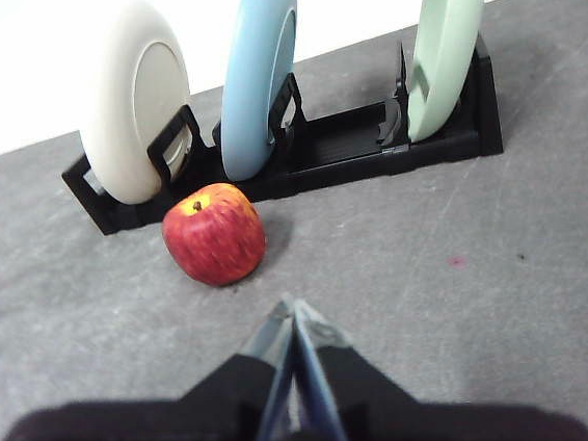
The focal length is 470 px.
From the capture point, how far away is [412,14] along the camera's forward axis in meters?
0.70

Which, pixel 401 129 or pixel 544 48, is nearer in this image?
pixel 401 129

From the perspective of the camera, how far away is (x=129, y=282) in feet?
1.35

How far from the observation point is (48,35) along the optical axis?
0.81 meters

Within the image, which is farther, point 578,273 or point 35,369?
point 35,369

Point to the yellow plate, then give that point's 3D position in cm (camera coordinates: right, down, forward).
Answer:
(140, 101), at (-13.6, -10.6, 41.8)

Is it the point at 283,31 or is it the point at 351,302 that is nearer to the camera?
the point at 351,302

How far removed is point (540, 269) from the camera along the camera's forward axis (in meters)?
0.27

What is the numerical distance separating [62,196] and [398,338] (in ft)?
1.79

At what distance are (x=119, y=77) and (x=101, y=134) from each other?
0.163 ft

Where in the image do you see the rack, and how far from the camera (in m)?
[338, 144], 0.470 m

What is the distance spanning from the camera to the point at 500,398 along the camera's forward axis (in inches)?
8.60

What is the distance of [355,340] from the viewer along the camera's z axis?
27.4 cm

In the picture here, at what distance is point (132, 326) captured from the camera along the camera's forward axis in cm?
36.0

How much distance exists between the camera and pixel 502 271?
27.6 centimetres

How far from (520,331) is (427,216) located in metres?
0.12

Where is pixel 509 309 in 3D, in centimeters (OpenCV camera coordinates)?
(11.6, 4.8, 25.4)

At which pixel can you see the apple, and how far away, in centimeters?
[214,234], 32.3 centimeters

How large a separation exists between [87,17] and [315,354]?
2.770 ft

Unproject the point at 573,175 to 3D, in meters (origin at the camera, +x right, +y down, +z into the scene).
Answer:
(0.190, -0.031, 0.319)
